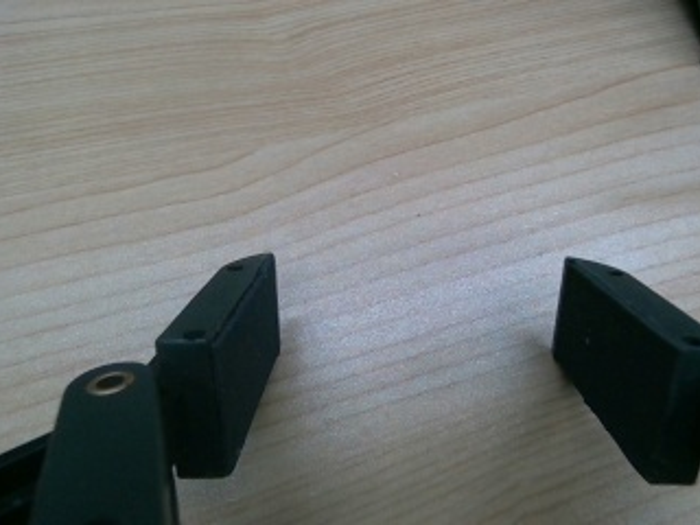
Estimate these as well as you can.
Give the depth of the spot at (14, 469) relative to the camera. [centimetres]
6.2cm
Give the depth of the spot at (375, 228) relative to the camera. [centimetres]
12.6cm
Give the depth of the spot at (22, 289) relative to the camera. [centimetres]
12.1cm
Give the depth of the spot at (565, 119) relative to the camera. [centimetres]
14.2cm
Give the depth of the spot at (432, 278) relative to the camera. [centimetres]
11.8cm
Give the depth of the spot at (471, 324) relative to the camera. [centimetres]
11.2cm
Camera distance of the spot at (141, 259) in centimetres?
12.4cm
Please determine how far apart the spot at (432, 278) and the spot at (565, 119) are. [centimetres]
7.0cm
